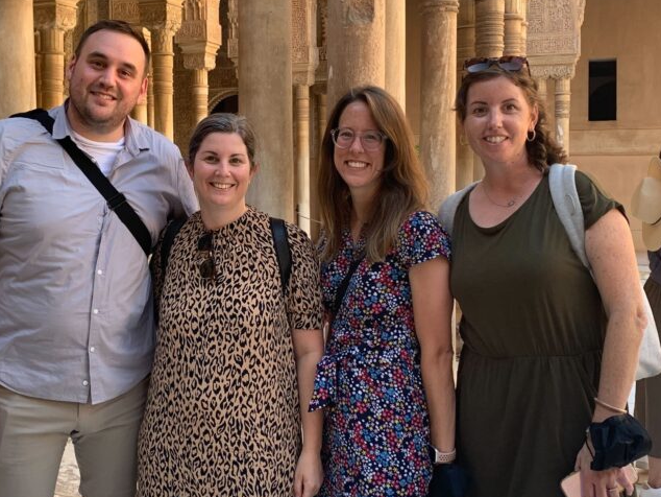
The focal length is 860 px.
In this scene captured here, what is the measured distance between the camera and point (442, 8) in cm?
605

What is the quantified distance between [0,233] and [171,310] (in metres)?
0.42

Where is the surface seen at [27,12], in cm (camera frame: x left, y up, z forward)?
(163, 127, 452)

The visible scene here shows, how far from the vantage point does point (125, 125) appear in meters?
1.96

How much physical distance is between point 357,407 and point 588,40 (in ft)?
56.3

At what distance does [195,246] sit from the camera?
183 centimetres

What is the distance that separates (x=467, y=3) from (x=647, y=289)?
5.62 metres

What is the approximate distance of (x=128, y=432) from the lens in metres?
1.96

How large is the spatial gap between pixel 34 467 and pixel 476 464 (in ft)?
3.13

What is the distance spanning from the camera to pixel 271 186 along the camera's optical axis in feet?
11.4

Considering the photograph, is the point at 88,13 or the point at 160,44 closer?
the point at 160,44

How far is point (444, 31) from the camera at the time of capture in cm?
612

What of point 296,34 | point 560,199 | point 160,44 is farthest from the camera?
point 296,34

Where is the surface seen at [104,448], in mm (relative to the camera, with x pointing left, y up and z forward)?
(514, -455, 1948)

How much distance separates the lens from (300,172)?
1411cm

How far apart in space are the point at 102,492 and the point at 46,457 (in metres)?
0.16

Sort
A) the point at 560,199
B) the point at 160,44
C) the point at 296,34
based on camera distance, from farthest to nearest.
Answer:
the point at 296,34
the point at 160,44
the point at 560,199

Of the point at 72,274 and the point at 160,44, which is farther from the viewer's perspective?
the point at 160,44

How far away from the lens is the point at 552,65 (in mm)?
15257

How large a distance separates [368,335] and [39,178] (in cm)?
77

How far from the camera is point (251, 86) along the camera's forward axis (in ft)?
11.3

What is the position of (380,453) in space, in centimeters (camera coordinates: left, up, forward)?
(-10, -41, 175)

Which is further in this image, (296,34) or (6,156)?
(296,34)
